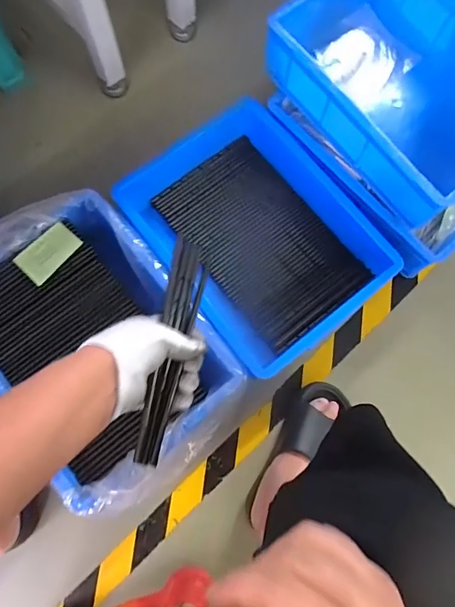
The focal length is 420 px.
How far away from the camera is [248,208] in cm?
81.0

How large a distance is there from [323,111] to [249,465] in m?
0.595

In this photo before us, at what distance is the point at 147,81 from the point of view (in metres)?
0.908

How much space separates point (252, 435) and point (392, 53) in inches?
28.06

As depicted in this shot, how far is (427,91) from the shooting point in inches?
29.46

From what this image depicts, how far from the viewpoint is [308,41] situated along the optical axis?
76.1cm

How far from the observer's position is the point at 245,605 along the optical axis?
0.641 ft

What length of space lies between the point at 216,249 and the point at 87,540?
55.1cm

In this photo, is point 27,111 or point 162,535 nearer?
point 162,535

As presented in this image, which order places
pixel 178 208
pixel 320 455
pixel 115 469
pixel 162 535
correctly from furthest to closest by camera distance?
pixel 178 208
pixel 162 535
pixel 115 469
pixel 320 455

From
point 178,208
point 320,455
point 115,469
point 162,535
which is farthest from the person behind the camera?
point 178,208

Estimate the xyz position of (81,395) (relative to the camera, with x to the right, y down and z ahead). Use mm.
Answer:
(-106, 67, 310)

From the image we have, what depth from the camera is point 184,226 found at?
2.586 feet

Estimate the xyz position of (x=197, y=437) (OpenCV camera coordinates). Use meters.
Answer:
(-0.048, 0.212, 0.674)

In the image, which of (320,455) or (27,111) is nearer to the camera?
(320,455)

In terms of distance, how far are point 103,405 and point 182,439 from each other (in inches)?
12.77

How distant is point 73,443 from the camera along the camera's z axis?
0.310m

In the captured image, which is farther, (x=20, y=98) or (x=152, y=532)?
(x=20, y=98)

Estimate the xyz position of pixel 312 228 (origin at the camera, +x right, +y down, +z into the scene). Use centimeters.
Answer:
(15.8, -13.9, 79.4)

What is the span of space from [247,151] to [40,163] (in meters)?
0.404

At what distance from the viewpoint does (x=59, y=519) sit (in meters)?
0.706

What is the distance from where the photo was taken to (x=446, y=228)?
71.2cm

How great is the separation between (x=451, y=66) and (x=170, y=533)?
0.913 m
